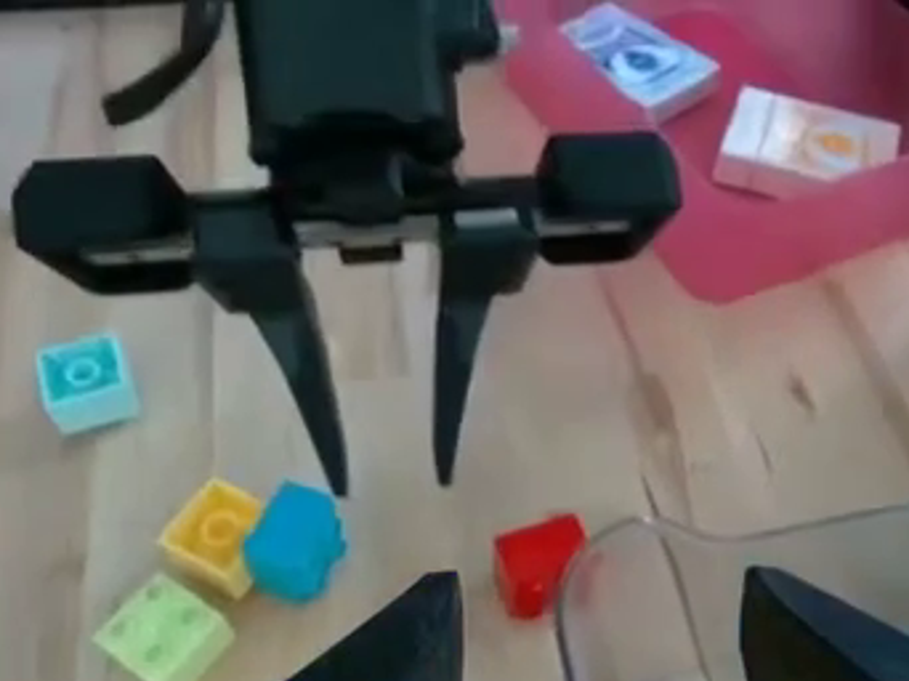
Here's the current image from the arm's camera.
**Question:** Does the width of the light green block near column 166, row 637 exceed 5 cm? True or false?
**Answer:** false

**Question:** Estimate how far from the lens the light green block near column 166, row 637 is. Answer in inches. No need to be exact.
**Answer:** 12 in

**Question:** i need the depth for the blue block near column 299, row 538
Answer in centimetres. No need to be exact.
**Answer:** 30 cm

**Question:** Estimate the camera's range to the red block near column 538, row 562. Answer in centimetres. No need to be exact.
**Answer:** 30 cm

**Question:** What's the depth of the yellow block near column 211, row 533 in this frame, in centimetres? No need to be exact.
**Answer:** 31 cm

